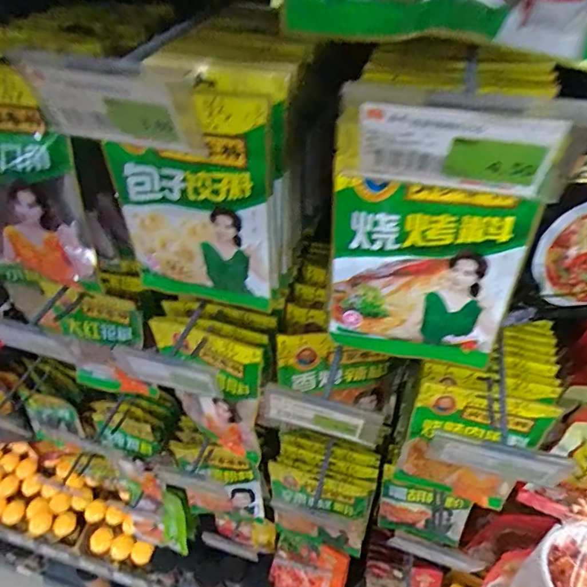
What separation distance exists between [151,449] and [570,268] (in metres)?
0.612

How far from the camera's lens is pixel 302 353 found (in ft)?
1.589

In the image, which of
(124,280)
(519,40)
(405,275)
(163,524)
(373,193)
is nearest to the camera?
(519,40)

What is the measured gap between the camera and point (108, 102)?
22.9 centimetres

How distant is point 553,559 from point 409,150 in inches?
8.65

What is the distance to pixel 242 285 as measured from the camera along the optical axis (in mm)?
371

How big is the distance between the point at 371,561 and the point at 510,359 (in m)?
0.513

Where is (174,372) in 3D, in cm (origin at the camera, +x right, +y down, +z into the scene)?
(-10.6, 7.1, 40.0)

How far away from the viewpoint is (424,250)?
0.969 ft

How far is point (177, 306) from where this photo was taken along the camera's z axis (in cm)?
49.6

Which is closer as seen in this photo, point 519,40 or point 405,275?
point 519,40

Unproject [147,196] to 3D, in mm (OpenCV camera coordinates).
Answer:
(-108, -72, 333)

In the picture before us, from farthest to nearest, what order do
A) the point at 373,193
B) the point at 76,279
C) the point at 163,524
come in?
the point at 163,524 → the point at 76,279 → the point at 373,193

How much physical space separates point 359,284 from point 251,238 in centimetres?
8.7

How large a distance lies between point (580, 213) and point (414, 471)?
0.314 meters

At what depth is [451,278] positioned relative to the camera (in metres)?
0.303

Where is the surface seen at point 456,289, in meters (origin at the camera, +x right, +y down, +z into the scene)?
(0.111, -0.003, 0.305)

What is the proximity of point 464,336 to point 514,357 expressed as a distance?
15.6cm

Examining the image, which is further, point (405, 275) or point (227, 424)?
point (227, 424)

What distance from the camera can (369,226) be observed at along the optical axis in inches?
11.49

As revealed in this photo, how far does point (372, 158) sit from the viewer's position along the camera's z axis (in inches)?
8.37

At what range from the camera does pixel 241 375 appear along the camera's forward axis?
47.6cm
